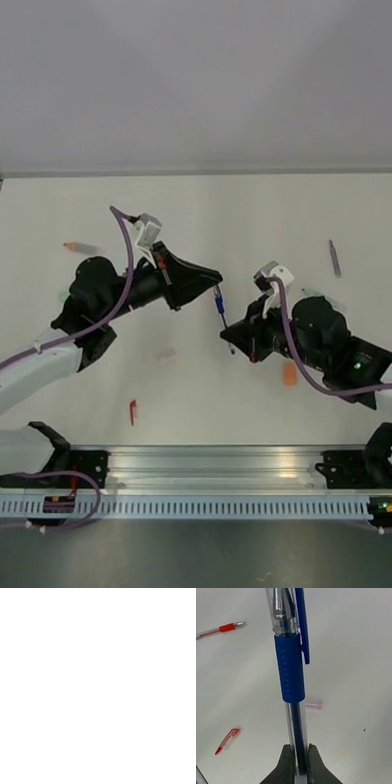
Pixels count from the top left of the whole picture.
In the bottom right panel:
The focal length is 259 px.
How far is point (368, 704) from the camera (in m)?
0.326
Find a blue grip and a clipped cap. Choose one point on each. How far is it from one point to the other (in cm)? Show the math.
Blue grip: at (290, 669), depth ≈ 9.9 cm
Clipped cap: at (297, 603), depth ≈ 9.0 cm
Difference in the image plane ≈ 2.2 cm
Depth difference = 9.9 − 9.0 = 0.9 cm
Total distance = √(difference in the image plane² + depth difference²) = √(2.2² + 0.9²) = 2.4 cm
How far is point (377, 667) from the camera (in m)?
0.338
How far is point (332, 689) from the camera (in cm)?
35.1
